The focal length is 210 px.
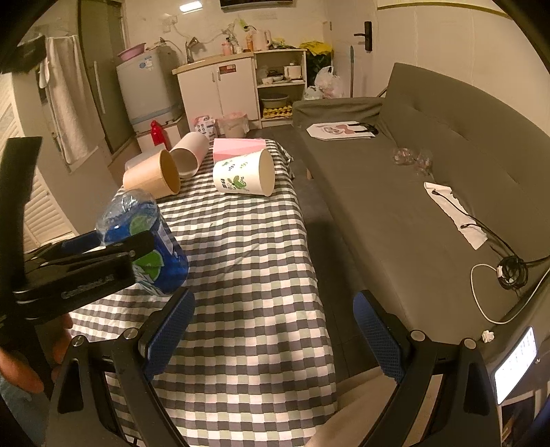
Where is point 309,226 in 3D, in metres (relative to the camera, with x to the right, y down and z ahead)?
(0.165, -0.018, 1.017)

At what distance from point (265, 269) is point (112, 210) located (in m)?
0.175

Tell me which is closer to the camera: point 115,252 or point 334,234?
point 115,252

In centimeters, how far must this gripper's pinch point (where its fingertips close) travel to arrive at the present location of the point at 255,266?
10.9

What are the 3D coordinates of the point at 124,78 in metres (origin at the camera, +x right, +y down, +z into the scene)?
(-1.361, -1.377, 1.163)

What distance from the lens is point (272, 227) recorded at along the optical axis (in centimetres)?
27.8

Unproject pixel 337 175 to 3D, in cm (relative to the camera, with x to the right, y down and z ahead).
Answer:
(22.1, -19.7, 71.9)

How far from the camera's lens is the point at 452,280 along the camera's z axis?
389 mm

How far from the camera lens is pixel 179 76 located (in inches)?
55.33

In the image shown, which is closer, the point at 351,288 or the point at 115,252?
the point at 115,252

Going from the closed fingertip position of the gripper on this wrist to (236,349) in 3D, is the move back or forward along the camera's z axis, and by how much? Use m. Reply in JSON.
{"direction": "forward", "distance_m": 0.042}

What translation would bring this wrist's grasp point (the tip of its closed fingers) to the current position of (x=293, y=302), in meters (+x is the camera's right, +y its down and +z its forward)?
(0.017, 0.034, 0.071)

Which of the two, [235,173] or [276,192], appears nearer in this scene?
[235,173]

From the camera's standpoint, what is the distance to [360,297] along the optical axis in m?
0.103

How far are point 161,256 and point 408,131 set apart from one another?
42.30 inches

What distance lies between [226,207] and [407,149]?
792 mm

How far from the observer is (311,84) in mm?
1729

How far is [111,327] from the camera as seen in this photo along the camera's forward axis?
7.13 inches

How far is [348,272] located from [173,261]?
0.743 metres

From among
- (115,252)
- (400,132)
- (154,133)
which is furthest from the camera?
(154,133)

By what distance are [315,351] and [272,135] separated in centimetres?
188.5

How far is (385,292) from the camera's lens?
0.431 m

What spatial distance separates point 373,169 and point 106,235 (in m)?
0.824

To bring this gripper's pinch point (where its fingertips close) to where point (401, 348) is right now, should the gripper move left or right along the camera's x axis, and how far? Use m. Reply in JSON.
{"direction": "right", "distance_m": 0.047}

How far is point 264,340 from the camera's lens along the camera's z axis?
0.177 metres

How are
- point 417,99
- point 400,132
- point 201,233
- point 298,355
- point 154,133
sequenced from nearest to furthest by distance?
point 298,355 < point 201,233 < point 417,99 < point 400,132 < point 154,133

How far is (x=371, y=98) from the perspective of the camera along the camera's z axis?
3.242 feet
